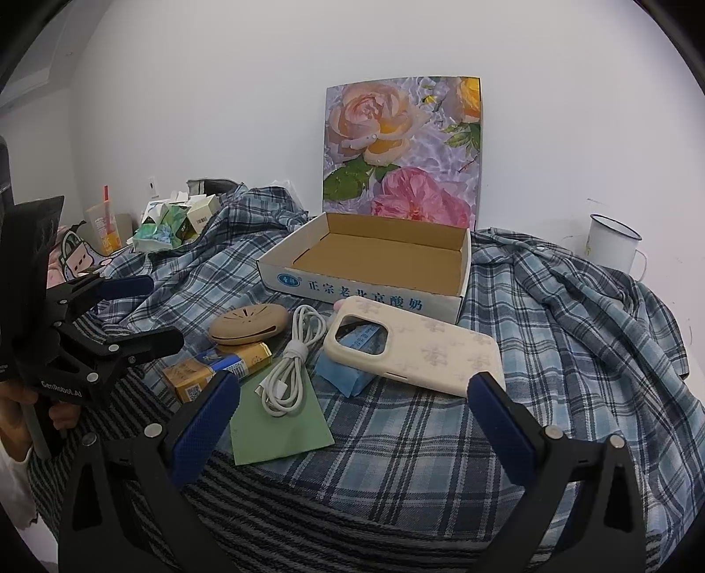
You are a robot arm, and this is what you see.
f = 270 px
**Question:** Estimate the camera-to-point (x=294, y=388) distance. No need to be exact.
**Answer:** about 19 cm

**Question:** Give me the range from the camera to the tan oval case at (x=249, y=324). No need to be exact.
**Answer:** about 22 cm

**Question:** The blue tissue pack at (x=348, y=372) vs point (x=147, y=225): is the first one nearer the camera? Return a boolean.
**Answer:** true

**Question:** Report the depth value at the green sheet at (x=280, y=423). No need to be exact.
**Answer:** about 17 cm

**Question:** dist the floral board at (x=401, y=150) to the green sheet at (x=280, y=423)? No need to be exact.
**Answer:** about 43 cm

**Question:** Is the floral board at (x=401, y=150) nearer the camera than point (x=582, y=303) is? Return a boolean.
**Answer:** false

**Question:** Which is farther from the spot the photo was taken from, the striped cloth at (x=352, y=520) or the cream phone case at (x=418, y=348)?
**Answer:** the cream phone case

